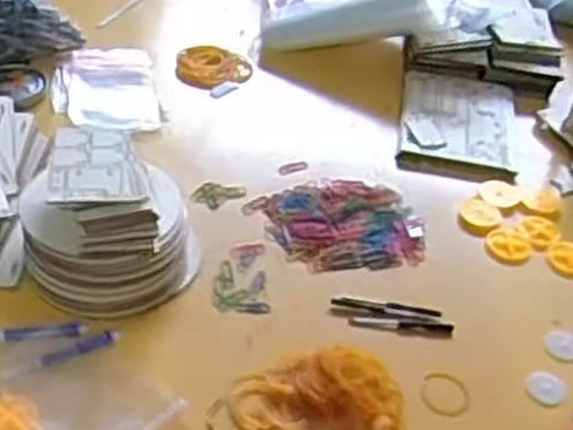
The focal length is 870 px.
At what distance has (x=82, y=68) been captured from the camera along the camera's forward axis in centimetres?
87.9

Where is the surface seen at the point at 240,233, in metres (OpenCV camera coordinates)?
(-0.038, 0.016, 0.725)

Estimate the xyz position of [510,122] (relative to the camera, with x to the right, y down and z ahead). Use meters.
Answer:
(0.223, -0.092, 0.884)

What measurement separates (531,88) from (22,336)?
0.597 meters

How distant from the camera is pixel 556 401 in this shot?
0.615 meters

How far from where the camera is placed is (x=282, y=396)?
0.591 m

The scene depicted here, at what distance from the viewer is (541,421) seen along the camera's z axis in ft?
1.991

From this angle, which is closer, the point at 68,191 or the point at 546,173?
the point at 68,191

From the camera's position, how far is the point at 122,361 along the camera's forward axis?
598mm

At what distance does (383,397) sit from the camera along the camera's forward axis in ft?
1.963

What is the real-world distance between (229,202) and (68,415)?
0.848 ft

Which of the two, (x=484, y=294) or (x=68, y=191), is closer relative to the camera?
(x=68, y=191)

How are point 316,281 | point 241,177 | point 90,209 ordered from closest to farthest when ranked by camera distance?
point 90,209 < point 316,281 < point 241,177

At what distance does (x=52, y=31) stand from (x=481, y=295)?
19.97 inches

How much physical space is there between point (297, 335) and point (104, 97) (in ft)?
1.131

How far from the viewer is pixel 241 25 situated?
997 mm

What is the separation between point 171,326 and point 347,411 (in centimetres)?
14.3

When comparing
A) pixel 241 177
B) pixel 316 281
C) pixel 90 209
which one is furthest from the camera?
pixel 241 177

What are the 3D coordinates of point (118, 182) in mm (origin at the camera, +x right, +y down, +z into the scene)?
(-123, -24, 632)

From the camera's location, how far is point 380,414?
1.924ft

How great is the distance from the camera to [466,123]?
0.867m

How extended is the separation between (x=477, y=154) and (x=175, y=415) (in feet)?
1.350

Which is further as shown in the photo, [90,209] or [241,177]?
[241,177]
